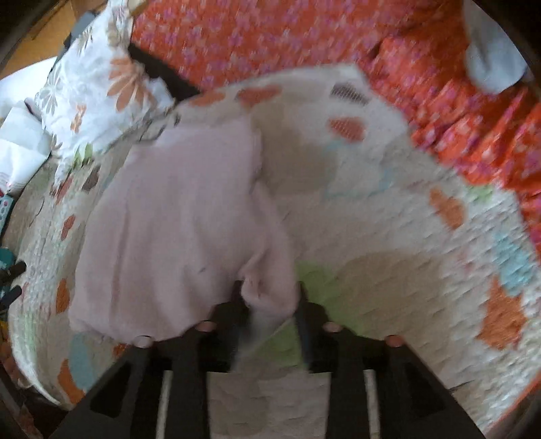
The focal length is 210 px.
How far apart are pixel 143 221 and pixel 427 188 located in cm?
30.7

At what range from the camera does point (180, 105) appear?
0.36 meters

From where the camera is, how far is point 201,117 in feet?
1.02

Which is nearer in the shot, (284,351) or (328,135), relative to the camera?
(284,351)

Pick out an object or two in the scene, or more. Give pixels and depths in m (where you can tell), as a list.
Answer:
- heart-patterned quilt [389, 236]: 0.168 m
- small pale pink garment [183, 223]: 0.170 m
- cushion [101, 84]

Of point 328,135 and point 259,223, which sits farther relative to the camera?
point 328,135

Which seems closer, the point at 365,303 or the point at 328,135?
the point at 365,303

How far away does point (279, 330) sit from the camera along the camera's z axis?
14.3 centimetres

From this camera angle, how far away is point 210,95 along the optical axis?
1.182 feet

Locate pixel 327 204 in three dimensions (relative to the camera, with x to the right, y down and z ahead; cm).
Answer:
(5.8, -2.7, 19.7)

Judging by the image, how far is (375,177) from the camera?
20.3 centimetres

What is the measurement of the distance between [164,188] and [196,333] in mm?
170

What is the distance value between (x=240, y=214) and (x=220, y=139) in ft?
0.38

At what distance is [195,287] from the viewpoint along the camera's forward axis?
5.48 inches

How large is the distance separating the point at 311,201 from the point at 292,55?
0.41m

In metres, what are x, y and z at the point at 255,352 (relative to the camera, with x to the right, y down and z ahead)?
(-0.009, 0.090, 0.137)

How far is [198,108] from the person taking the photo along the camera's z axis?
1.091ft

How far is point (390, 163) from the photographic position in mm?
209
